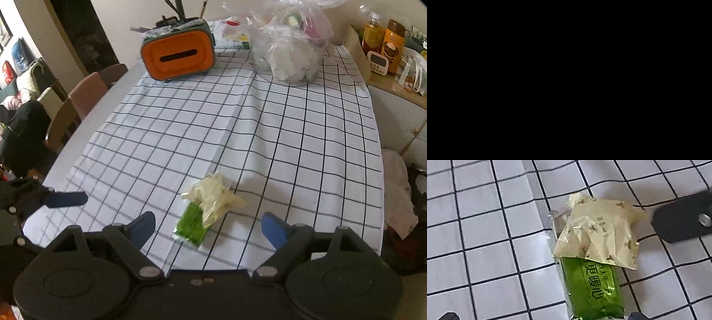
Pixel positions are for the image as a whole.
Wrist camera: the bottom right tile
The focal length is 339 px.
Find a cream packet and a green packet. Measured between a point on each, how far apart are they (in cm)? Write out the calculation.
Cream packet: pixel (600, 231), depth ≈ 26.6 cm
Green packet: pixel (596, 294), depth ≈ 27.9 cm
Gap across the image ≈ 5.3 cm
Depth gap = 27.9 - 26.6 = 1.3 cm
Straight-line distance = sqrt(gap across the image^2 + depth gap^2) = sqrt(5.3^2 + 1.3^2) = 5.5 cm
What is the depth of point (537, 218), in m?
0.35
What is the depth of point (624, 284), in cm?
30.4
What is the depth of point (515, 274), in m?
0.31
